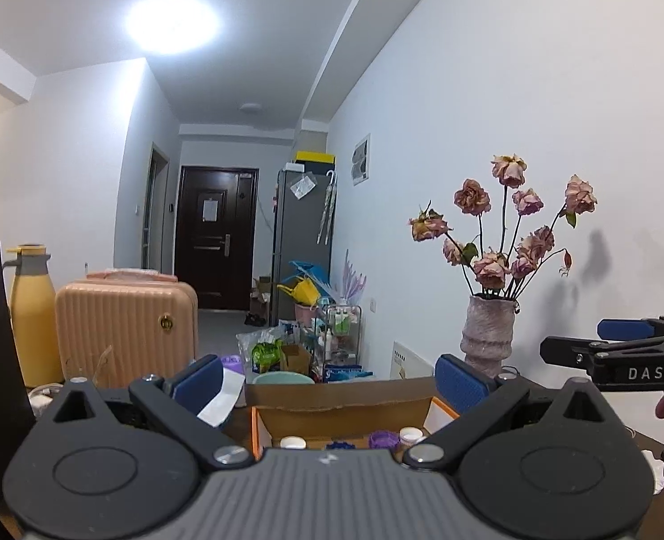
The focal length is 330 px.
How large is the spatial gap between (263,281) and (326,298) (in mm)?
2040

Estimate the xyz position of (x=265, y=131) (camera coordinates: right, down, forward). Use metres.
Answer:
(-0.953, -2.004, 4.481)

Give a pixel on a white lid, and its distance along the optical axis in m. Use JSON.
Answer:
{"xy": [410, 434], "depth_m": 0.528}

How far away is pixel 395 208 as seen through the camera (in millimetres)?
1883

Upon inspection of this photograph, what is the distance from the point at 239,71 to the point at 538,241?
3.181 metres

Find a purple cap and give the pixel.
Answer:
(383, 440)

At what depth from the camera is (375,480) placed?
0.051 metres

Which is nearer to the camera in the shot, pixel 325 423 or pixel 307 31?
pixel 325 423

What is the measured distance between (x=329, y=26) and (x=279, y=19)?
382 millimetres

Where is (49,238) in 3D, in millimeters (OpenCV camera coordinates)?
(-2490, -293, 2153)

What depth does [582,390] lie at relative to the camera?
0.242 ft

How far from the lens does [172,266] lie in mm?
4486

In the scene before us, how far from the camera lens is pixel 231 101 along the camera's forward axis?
11.568 ft

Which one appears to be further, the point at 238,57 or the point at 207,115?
the point at 207,115

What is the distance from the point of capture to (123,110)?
7.459 ft

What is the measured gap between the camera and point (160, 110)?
3.150 meters

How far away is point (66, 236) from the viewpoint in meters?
2.208

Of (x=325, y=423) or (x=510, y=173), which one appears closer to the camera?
(x=325, y=423)

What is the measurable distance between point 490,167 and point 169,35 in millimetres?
2623

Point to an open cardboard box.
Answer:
(341, 406)
